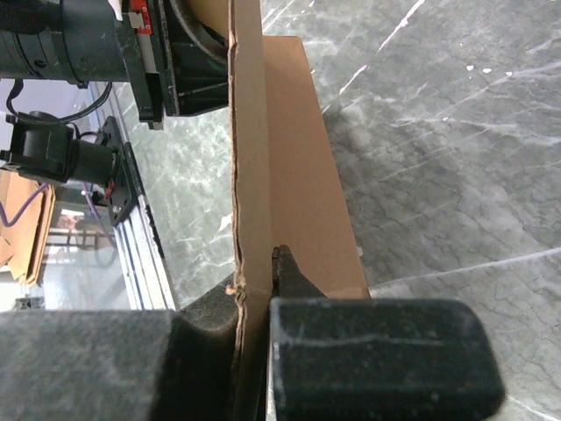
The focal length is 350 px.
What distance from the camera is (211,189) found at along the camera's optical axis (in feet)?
1.269

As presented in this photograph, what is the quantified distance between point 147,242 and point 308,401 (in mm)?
471

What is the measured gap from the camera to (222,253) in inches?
14.16

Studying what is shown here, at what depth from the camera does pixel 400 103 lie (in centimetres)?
25.3

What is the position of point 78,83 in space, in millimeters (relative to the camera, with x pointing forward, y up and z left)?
(224, 81, 137)

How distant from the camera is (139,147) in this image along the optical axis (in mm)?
518

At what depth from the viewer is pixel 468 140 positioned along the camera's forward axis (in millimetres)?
219

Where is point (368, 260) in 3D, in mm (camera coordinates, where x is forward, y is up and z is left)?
(253, -38, -60)

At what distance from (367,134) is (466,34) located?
91mm

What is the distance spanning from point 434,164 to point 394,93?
65 mm

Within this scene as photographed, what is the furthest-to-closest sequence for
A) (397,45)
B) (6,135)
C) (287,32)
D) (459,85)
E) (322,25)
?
(6,135) → (287,32) → (322,25) → (397,45) → (459,85)

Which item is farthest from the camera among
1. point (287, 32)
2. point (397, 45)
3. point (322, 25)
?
point (287, 32)

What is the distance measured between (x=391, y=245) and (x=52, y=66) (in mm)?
247

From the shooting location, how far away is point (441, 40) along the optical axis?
23.9 centimetres

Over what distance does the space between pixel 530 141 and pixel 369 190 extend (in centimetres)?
10.4

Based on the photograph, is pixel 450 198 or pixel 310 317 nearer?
pixel 310 317

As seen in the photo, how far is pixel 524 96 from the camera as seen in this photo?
20.2 centimetres

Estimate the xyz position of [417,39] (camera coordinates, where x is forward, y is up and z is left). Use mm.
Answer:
(251, 123, -96)

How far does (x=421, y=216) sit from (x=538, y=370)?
105mm

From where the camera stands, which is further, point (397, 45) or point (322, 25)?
point (322, 25)

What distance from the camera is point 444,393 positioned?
0.117 ft

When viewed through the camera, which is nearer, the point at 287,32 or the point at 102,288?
the point at 287,32

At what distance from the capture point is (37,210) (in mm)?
752
